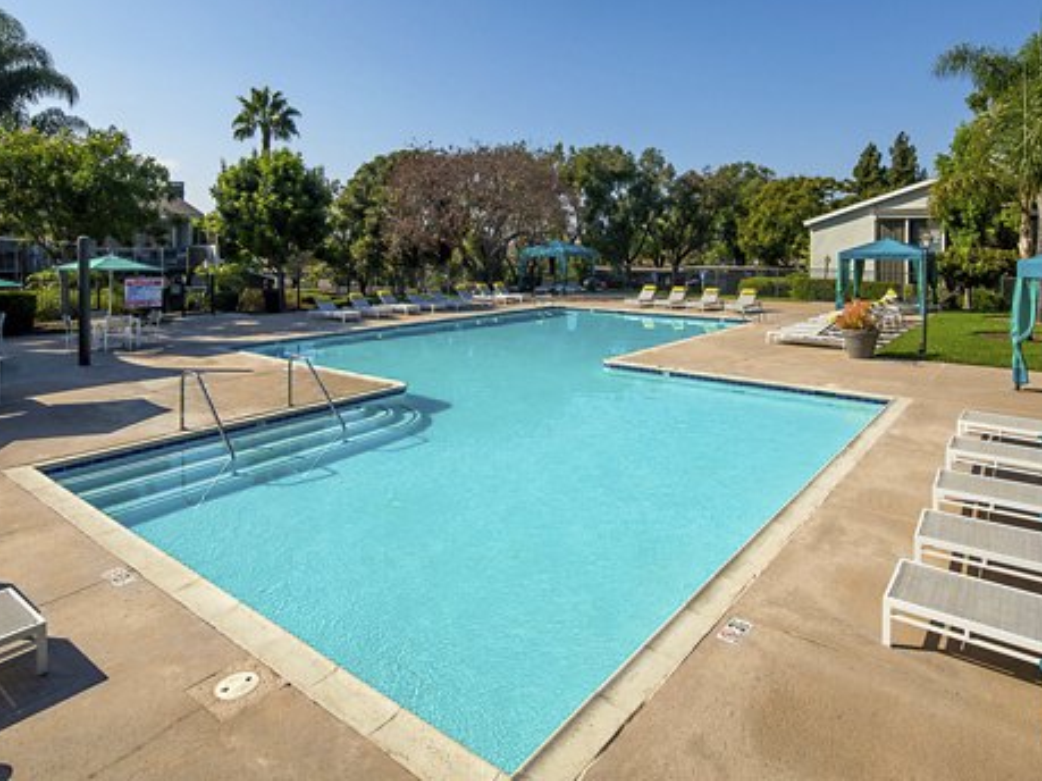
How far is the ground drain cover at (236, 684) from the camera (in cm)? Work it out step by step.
Edge pixels: (213, 695), (258, 675)
Real span ≈ 26.0 cm
Span in the image = sqrt((258 - 213)^2 + (695 - 675)^2) = 49 px
Focal length ≈ 660 px
Depth = focal length * real span / span in the image = 660 * 26.0 / 49 = 350.2 cm
